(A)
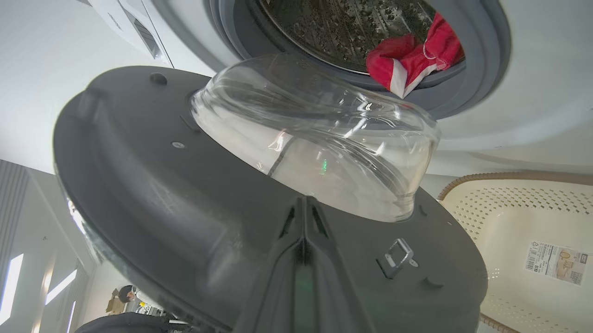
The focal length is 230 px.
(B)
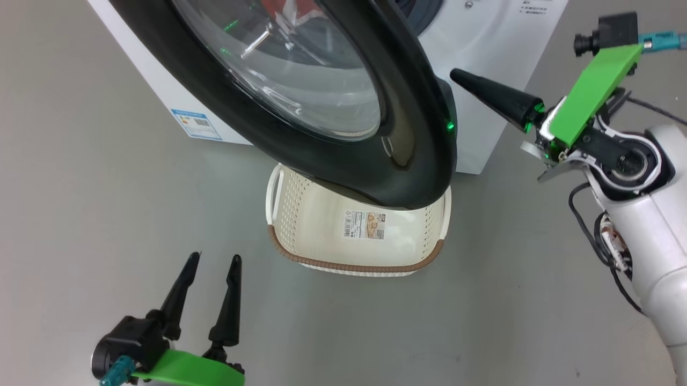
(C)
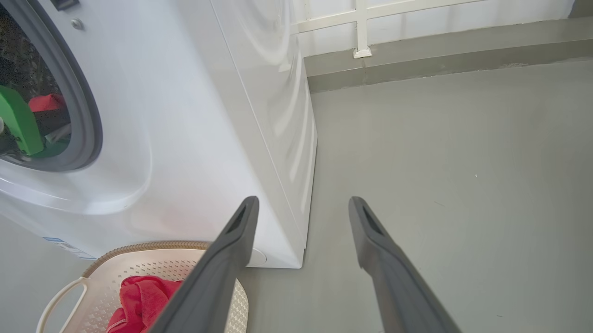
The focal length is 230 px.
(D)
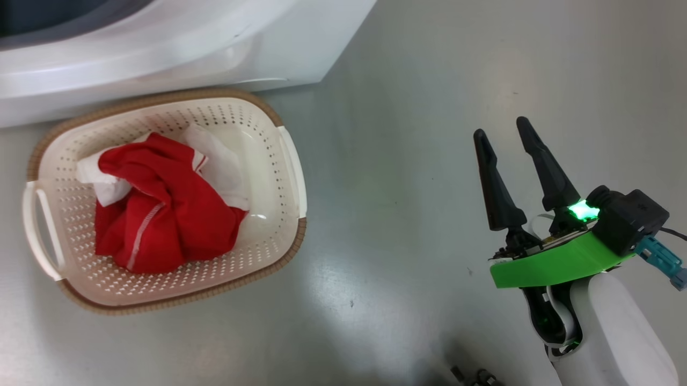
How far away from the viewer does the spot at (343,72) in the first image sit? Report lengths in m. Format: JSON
{"result_m": 0.425}

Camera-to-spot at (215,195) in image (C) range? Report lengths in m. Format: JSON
{"result_m": 0.292}

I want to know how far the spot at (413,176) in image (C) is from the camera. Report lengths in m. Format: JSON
{"result_m": 0.569}

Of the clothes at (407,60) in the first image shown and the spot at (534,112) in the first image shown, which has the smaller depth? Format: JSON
{"result": "spot at (534,112) in the first image shown"}

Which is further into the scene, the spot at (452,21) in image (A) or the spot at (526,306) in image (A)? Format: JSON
{"result": "spot at (526,306) in image (A)"}

